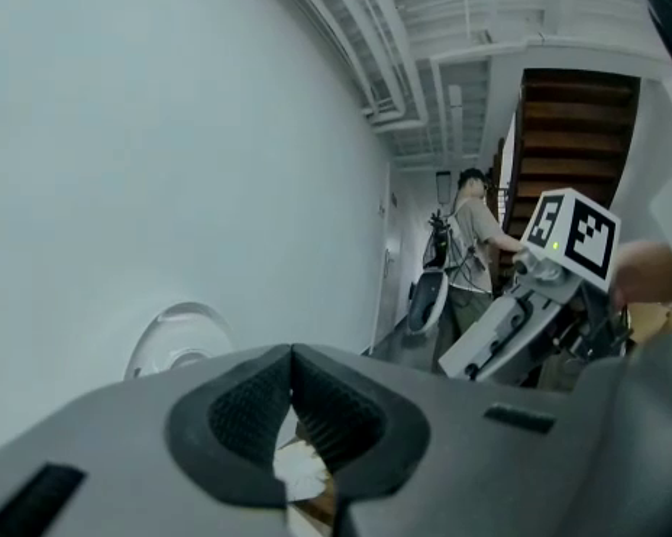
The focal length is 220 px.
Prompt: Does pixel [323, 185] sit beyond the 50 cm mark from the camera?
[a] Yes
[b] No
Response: a

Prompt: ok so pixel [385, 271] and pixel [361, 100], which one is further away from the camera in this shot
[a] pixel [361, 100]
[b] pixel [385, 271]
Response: b

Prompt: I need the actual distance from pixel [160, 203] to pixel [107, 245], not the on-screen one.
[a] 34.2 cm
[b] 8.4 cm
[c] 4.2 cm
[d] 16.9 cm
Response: d

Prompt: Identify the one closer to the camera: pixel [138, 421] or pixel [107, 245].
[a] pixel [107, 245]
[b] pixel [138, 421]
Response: b

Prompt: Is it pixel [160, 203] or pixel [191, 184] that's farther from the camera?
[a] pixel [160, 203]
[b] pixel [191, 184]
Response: b

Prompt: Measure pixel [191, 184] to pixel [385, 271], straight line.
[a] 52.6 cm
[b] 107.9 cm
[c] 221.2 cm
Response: c

